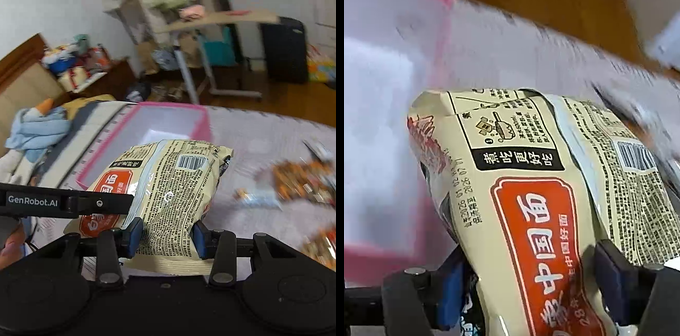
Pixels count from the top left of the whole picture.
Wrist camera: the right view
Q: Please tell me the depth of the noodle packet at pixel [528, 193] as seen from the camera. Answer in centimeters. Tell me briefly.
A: I'd estimate 14.6 cm.
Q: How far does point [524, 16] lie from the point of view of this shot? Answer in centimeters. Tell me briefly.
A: Point [524, 16] sits about 132.4 cm away.
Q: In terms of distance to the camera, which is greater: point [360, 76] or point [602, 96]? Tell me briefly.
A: I think point [602, 96].
